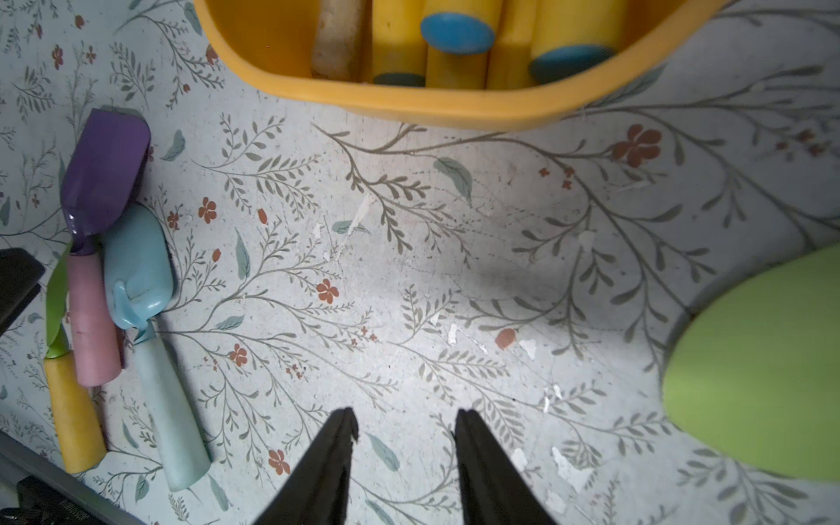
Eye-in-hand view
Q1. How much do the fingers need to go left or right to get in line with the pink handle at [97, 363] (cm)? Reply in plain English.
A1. About 24.8 cm to the left, I think.

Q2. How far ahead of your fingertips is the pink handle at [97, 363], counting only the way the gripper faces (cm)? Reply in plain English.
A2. About 11.0 cm.

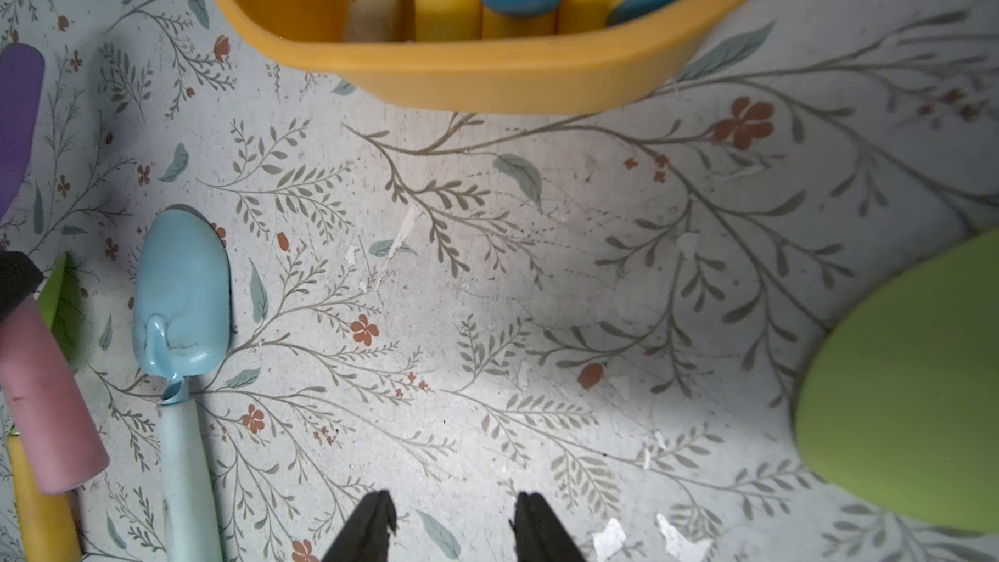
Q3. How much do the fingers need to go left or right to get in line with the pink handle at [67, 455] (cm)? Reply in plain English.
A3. About 20.6 cm to the left, I think.

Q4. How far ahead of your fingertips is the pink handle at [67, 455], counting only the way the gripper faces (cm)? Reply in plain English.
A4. About 7.6 cm.

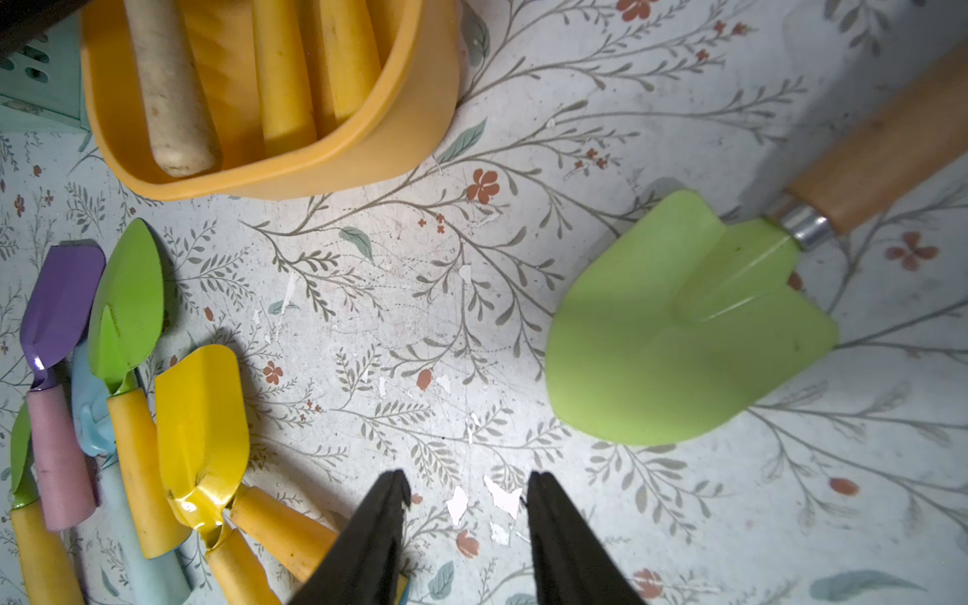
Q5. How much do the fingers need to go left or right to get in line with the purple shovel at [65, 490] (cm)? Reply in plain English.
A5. About 30.8 cm to the left, I think.

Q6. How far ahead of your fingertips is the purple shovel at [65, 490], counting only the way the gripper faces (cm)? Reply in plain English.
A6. About 10.4 cm.

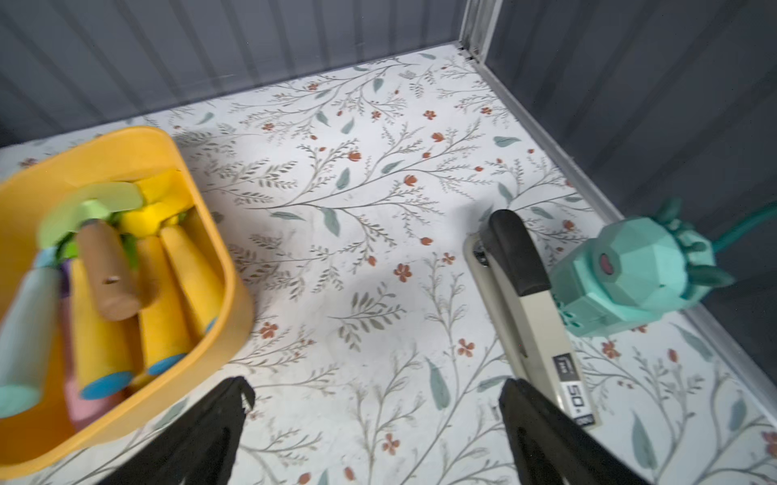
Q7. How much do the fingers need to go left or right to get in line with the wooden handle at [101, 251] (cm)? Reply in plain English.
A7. About 19.4 cm to the left, I think.

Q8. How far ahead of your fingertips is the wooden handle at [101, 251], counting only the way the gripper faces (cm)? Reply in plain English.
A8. About 10.2 cm.

